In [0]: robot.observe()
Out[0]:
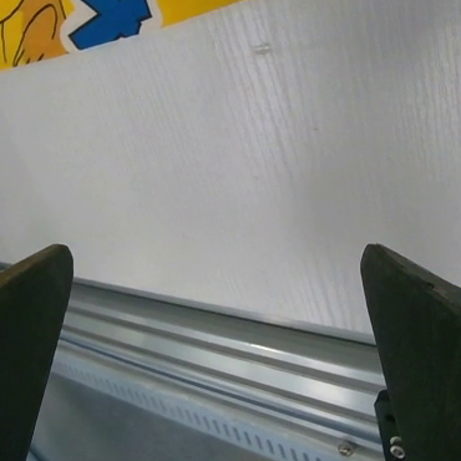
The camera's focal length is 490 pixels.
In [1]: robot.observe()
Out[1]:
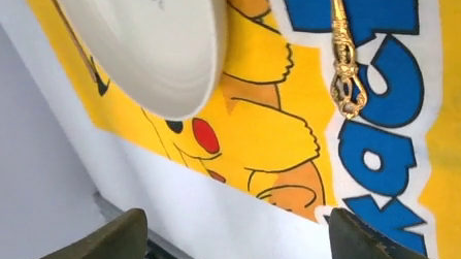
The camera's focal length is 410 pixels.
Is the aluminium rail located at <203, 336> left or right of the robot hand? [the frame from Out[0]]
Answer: left
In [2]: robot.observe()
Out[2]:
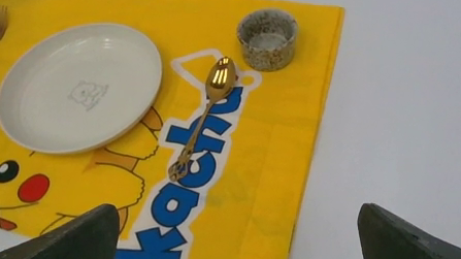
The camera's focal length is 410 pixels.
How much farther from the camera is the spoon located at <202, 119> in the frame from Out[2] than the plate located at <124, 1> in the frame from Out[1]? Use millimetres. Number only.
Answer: 163
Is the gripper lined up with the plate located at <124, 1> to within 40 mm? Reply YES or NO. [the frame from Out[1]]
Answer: NO
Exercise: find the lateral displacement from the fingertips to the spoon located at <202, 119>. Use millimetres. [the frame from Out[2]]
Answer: 46 to the left
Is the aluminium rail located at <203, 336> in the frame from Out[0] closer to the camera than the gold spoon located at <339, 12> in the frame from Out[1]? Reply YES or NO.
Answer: NO
